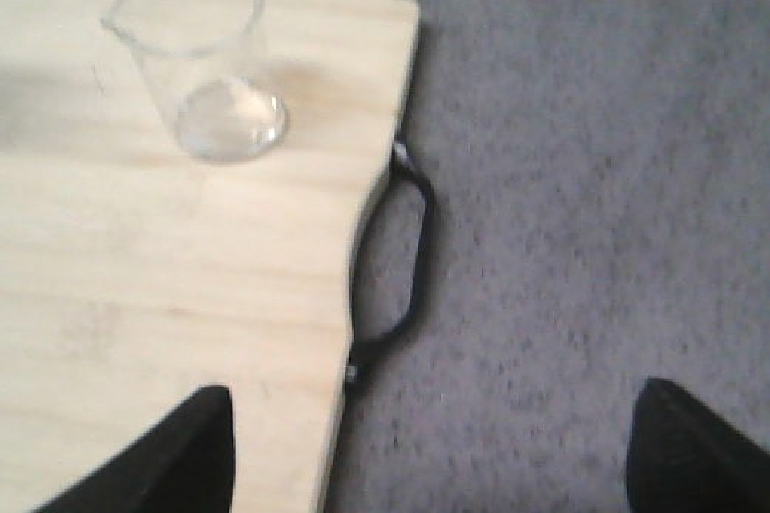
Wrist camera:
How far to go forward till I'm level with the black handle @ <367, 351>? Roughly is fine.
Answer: 5 inches
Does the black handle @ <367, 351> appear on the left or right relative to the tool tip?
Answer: Left
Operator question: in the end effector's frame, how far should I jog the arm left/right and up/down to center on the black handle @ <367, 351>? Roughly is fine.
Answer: 1 inch to the left / 2 inches down
